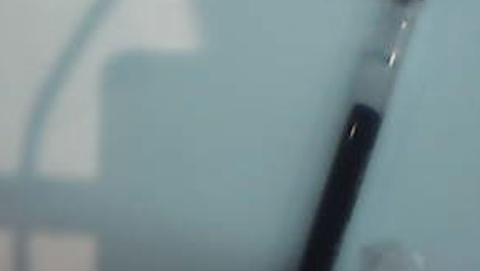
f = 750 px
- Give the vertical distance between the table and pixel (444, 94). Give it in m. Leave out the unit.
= 0.000
